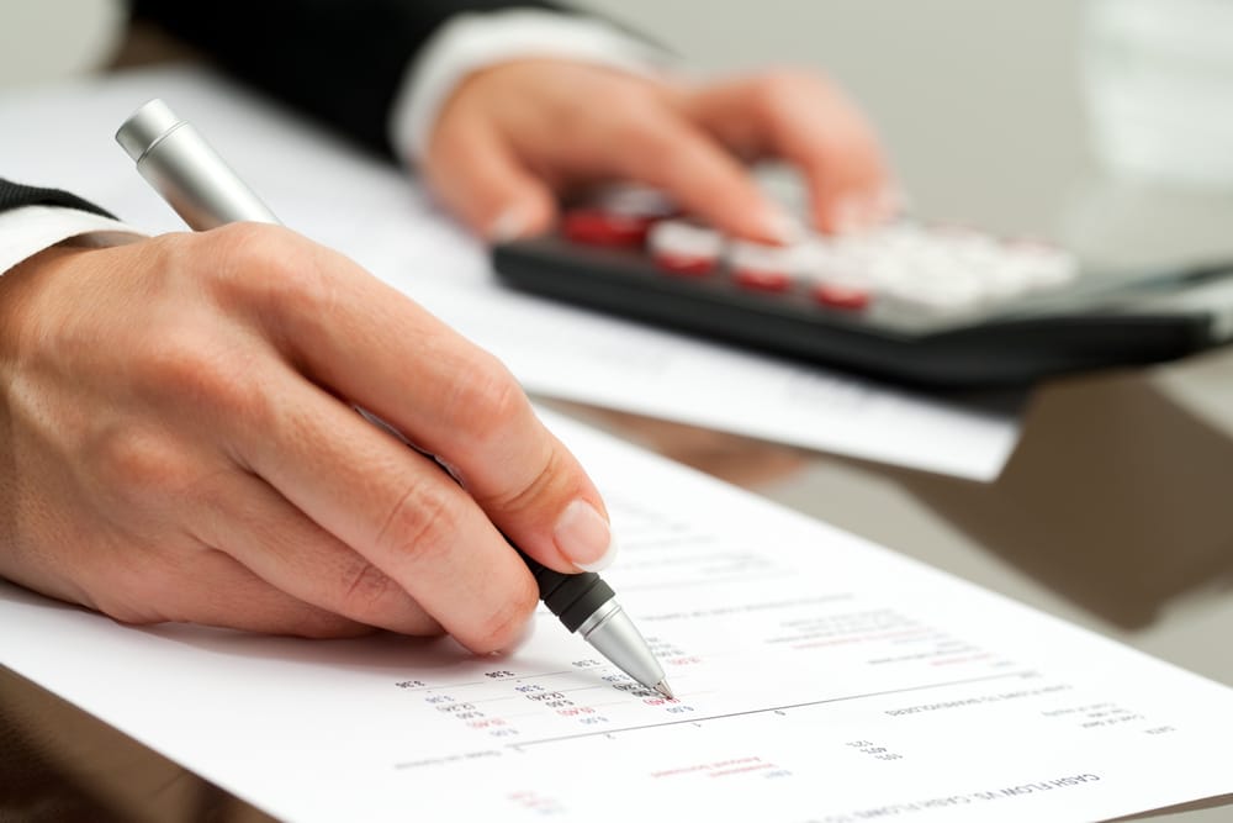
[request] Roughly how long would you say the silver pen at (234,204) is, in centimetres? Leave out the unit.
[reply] 13.0
